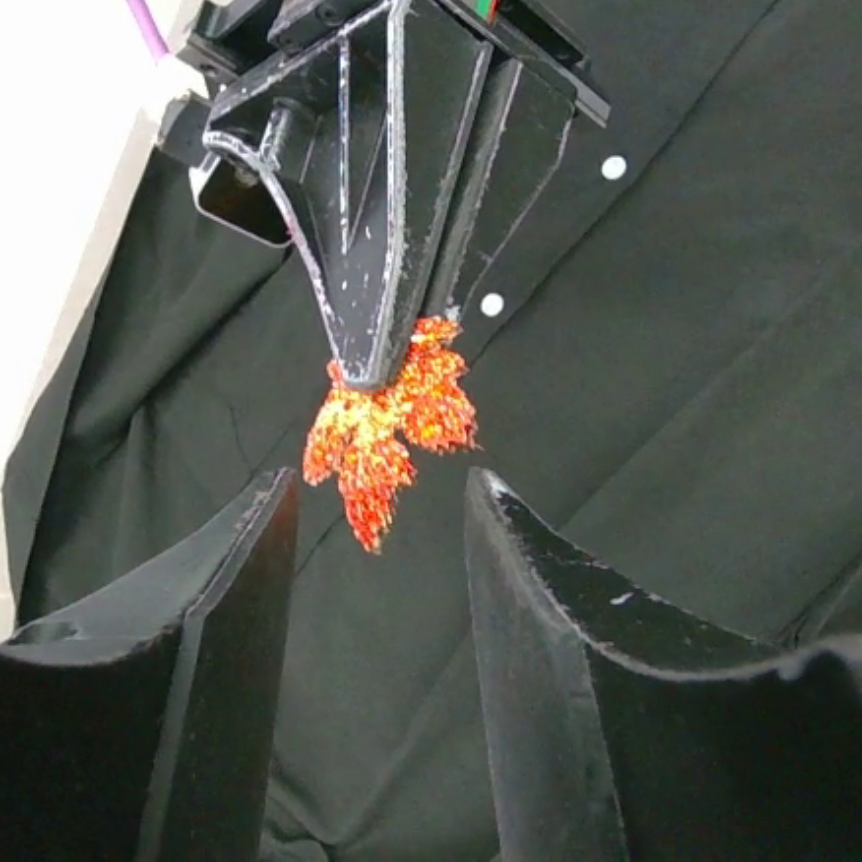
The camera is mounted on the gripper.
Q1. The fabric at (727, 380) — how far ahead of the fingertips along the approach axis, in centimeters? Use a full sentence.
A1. The axial distance from the jaws to the fabric at (727, 380) is 11.3 centimeters.

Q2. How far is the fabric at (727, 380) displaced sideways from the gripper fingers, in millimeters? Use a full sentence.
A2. Seen from the wrist camera, the fabric at (727, 380) is offset from the fingertips by 135 millimeters to the right.

